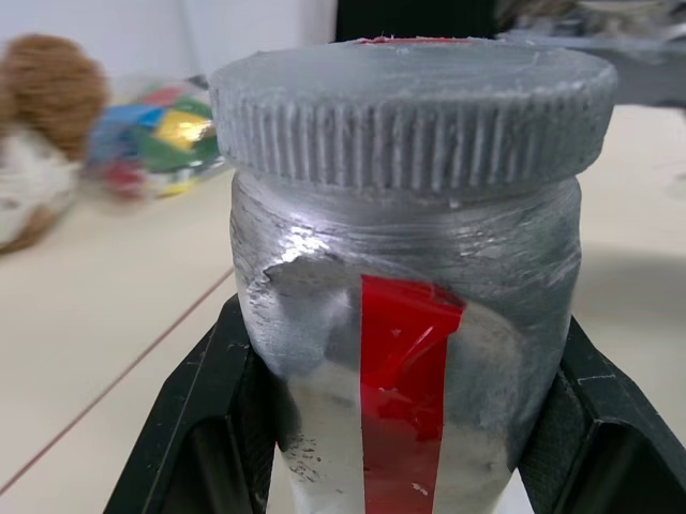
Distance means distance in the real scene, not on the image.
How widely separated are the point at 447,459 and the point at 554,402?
1.8 cm

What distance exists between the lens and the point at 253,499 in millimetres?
68

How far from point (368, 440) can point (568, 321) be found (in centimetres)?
3.4

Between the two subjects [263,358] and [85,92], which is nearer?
[263,358]

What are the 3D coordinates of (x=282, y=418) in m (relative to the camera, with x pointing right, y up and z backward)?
(-0.010, -0.026, -0.069)

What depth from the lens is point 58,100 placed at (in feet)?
0.99

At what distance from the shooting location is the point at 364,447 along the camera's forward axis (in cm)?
6.4

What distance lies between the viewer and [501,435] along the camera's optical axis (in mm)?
63

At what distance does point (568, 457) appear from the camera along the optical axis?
2.36 inches

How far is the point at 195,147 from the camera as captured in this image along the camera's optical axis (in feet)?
1.34

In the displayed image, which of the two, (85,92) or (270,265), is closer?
(270,265)

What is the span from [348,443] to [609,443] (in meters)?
0.04

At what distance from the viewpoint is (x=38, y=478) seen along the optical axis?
7.51 inches

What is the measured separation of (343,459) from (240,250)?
37 millimetres

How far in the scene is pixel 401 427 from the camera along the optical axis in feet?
0.20

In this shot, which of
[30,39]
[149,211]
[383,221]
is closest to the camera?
[383,221]

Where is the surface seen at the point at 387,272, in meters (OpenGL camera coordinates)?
(0.006, -0.002, -0.054)
